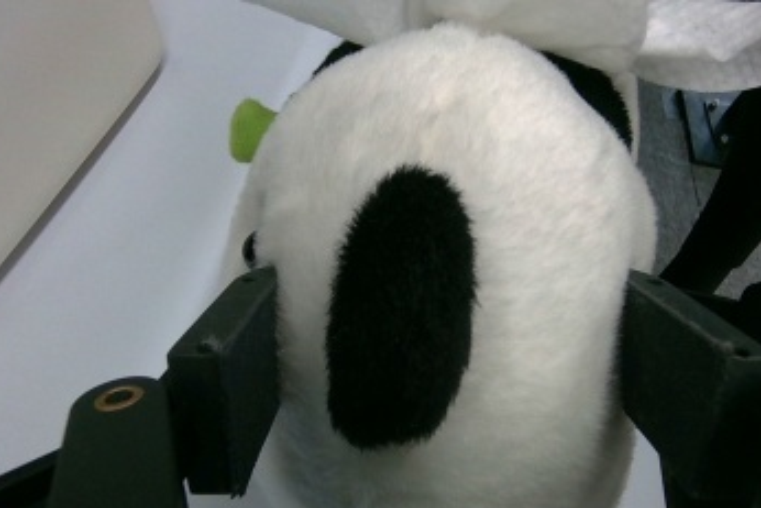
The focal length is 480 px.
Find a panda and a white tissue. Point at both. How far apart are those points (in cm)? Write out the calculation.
Panda: at (445, 214), depth: about 8.0 cm
White tissue: at (696, 45), depth: about 11.9 cm
Difference in the image plane: about 8.1 cm
Depth difference = 11.9 - 8.0 = 3.9 cm
Distance = sqrt(difference in the image plane^2 + depth difference^2) = sqrt(8.1^2 + 3.9^2) = 9.0 cm
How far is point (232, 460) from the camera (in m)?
0.071
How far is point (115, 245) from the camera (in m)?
0.253
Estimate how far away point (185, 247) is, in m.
0.255
